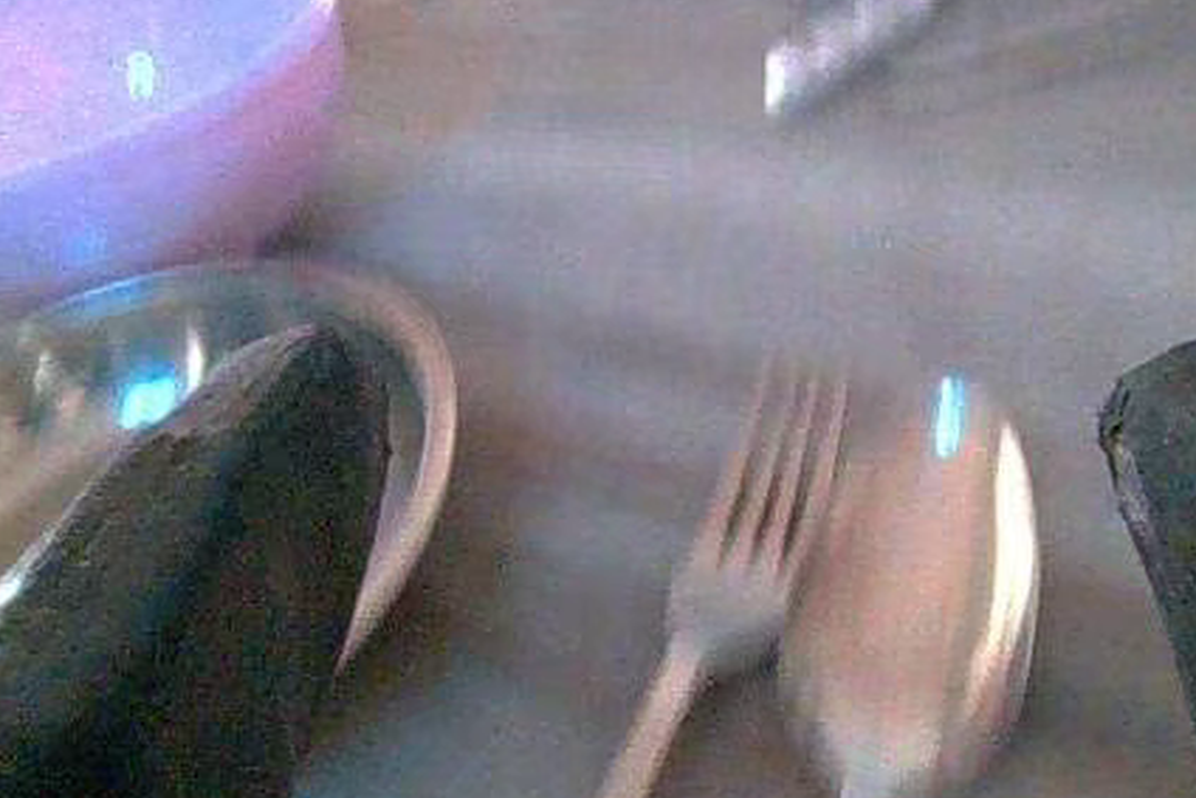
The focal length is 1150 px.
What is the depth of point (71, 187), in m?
0.244
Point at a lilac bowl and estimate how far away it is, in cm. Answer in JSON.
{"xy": [29, 111], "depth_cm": 32.5}
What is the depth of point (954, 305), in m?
0.238
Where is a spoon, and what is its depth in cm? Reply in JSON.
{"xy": [912, 627], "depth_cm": 17.2}
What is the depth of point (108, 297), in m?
0.252
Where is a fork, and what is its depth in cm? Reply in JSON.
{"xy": [757, 537], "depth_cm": 19.4}
